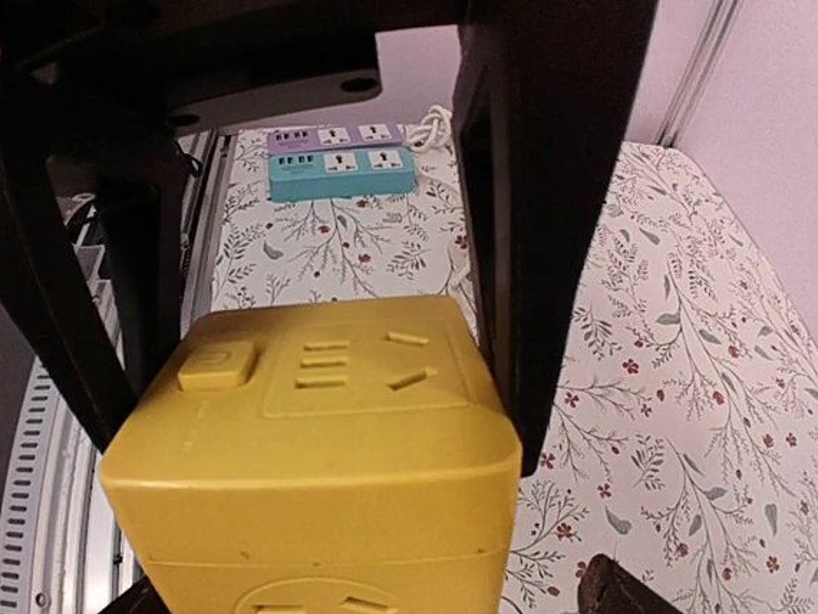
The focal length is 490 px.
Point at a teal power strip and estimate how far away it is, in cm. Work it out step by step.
Location: (363, 171)
Opposite edges: (270, 179), (414, 168)
Size in the image = √((414 - 270)² + (179 - 168)²) = 144 px
Physical size ≈ 15.3 cm
Depth = focal length × physical size / size in the image = 490 × 15.3 / 144 = 52.1 cm
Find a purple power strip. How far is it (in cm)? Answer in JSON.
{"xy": [312, 139], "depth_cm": 53.0}
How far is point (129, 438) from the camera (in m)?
0.07
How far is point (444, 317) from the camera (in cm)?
9.2
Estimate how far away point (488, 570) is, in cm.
6.5
